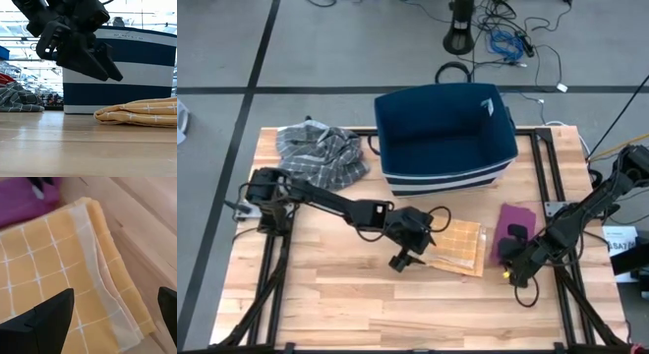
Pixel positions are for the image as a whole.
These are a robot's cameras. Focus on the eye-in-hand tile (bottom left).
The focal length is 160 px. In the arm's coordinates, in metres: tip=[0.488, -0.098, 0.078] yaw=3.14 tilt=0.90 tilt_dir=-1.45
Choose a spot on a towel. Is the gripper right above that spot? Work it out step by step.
Towel: at (114, 319)
Where the gripper would land: (124, 319)
Error right in the image ≈ -0.010 m
Error up in the image ≈ 0.000 m
Image right, in the arm's axes = (cos(yaw), sin(yaw)) = (cos(3.14), sin(3.14)) = (-1.000, 0.002)
Image up, in the arm's axes = (-sin(yaw), cos(yaw)) = (-0.002, -1.000)
Move = error right × image right + error up × image up = -0.010 × (-1.000, 0.002) + 0.000 × (-0.002, -1.000) = (0.010, 0.000) m
Target = tip + move = (0.488, -0.098) + (0.010, 0.000) = (0.498, -0.098) m
Length of the move = √(0.010² + 0.000²) = 0.010 m
Lined up (within 0.02 m)? 0.010 < 0.02, so yes
